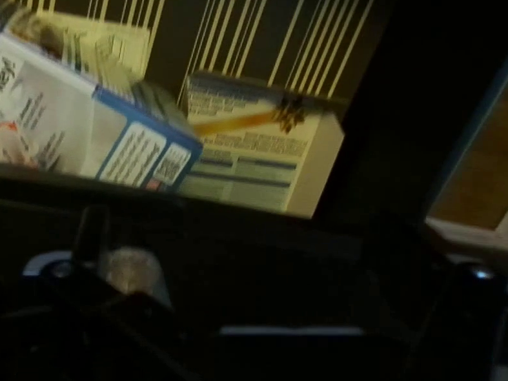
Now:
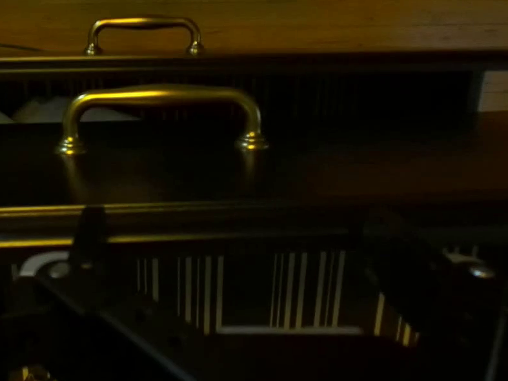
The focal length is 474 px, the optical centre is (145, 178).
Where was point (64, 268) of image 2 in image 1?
on the gripper
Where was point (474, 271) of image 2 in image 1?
on the gripper
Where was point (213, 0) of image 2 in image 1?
out of view
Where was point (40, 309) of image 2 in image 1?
on the gripper
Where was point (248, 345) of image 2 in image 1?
on the gripper
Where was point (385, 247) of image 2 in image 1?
on the gripper
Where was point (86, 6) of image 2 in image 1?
out of view
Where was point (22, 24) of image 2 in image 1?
out of view
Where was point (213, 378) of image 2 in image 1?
on the gripper
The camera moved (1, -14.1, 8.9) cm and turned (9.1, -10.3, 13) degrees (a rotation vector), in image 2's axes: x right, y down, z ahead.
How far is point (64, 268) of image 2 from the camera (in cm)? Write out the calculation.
Match in image 1: it moves with the camera, so can't triangulate
Depth by eye ~ 11.8 cm
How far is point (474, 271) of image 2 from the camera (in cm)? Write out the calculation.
Match in image 1: it moves with the camera, so can't triangulate
Depth by eye ~ 11.7 cm
